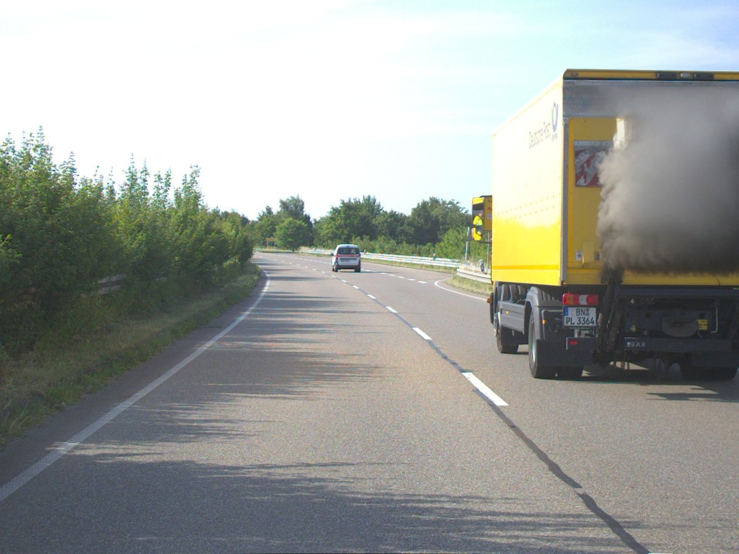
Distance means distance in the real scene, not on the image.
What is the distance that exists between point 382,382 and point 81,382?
3.94 metres

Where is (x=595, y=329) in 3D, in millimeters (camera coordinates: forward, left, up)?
(15195, -2164, -499)

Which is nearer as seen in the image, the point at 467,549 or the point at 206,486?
the point at 467,549

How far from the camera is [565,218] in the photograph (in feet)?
57.1

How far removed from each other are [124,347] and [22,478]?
10.2 meters

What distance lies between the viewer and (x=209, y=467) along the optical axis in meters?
11.2

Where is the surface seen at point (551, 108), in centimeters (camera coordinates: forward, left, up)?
(1863, -213, 197)

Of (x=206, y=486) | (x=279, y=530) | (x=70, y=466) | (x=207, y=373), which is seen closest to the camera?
(x=279, y=530)

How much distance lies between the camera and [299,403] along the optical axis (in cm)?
1595

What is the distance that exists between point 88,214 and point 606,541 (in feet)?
39.7

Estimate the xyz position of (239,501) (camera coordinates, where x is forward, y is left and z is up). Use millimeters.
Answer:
(9666, 791, -1363)

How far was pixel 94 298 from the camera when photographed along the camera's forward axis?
21.7 meters

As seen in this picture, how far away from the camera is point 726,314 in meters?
16.9

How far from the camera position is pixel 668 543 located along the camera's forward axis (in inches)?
332

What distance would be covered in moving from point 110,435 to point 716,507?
540 centimetres

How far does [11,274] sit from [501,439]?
5976 mm

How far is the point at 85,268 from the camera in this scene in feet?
62.7

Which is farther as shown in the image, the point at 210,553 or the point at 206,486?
the point at 206,486

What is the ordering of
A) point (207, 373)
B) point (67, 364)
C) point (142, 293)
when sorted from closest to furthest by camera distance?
point (67, 364) → point (207, 373) → point (142, 293)

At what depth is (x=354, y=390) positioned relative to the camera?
1737 cm

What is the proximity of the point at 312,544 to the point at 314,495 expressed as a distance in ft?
4.92

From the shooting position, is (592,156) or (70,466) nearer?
(70,466)

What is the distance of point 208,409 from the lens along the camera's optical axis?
15.1 metres
